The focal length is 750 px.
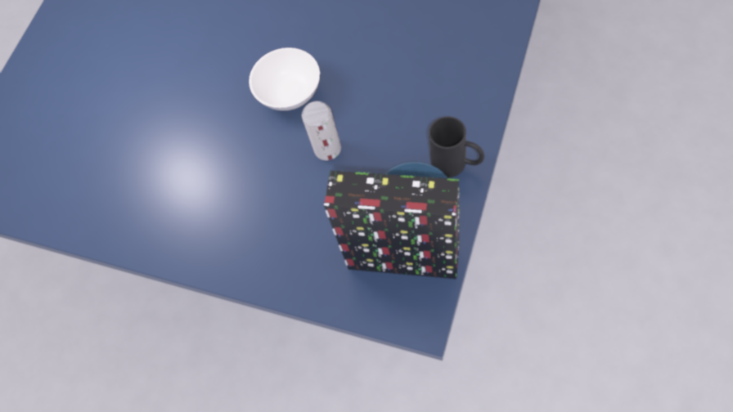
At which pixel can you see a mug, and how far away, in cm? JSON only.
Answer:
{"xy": [449, 137], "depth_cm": 140.7}

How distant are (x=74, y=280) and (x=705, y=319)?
1657mm

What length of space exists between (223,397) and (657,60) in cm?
152.7

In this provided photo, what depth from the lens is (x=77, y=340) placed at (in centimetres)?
200.8

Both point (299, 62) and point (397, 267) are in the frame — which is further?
point (299, 62)

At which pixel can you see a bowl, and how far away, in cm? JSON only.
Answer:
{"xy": [285, 78], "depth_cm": 155.0}

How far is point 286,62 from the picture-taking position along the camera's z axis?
1.542 m

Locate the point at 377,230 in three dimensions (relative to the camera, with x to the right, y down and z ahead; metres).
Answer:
(0.017, 0.038, 1.173)

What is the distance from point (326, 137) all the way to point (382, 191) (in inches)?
12.03

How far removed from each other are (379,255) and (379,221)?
0.468 feet

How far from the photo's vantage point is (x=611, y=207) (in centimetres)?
199.9

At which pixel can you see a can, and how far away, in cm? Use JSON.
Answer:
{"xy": [321, 130], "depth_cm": 135.8}

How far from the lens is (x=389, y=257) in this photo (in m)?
1.273

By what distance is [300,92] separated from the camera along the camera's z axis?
5.026 ft

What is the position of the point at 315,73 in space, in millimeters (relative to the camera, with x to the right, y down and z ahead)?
(-103, -267, 1512)

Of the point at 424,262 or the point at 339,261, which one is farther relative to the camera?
the point at 339,261

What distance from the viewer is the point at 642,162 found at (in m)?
2.044

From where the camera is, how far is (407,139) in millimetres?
1462

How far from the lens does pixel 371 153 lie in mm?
1457

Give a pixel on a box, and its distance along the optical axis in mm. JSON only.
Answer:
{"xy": [395, 222], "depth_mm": 1137}
